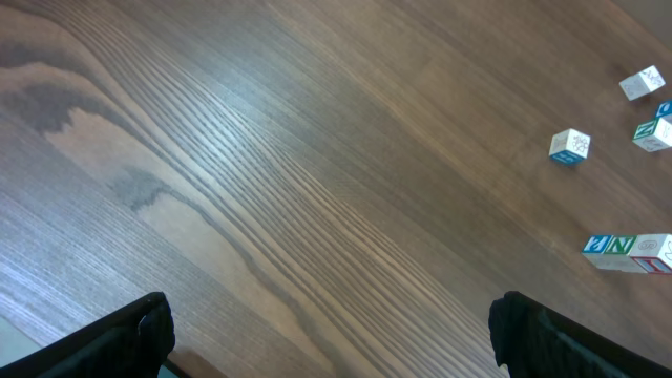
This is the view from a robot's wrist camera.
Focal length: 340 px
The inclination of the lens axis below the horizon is 76 deg.
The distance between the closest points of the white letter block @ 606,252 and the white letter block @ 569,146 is 9 cm.
